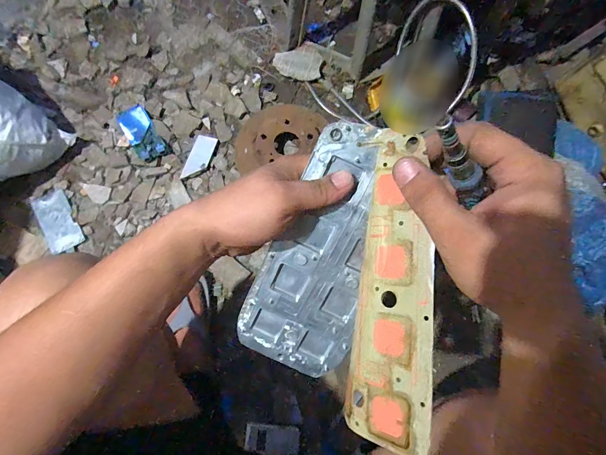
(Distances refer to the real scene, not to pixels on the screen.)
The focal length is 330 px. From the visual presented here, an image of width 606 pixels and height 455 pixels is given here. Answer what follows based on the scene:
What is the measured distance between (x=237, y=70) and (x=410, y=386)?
2.926 ft

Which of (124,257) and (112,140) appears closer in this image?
(124,257)

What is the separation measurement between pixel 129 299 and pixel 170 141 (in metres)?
0.683

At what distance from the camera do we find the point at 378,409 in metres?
0.213

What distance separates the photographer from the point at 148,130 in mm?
805

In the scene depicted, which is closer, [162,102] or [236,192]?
[236,192]

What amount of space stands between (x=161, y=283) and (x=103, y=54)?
92.2 centimetres

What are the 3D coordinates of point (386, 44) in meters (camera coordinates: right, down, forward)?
(0.228, -0.503, 0.907)

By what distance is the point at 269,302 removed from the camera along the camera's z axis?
0.929ft

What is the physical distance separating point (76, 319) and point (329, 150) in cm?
20.3

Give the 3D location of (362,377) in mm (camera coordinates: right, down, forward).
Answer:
(40, 102, 223)

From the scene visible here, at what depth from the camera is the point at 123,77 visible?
865 mm

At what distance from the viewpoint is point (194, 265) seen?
0.793ft

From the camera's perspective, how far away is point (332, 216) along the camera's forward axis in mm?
257

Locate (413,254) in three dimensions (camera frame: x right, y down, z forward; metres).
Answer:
(0.069, 0.017, 0.208)

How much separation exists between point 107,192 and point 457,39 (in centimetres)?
93.8

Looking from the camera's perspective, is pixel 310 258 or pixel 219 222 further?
pixel 310 258

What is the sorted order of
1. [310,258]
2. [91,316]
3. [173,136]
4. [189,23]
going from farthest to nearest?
[189,23], [173,136], [310,258], [91,316]

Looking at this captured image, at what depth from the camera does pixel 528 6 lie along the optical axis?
32.39 inches

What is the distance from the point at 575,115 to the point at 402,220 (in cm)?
86.3

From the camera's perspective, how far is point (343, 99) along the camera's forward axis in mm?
860

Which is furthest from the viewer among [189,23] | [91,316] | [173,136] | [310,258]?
[189,23]

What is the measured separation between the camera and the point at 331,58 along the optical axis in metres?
0.878
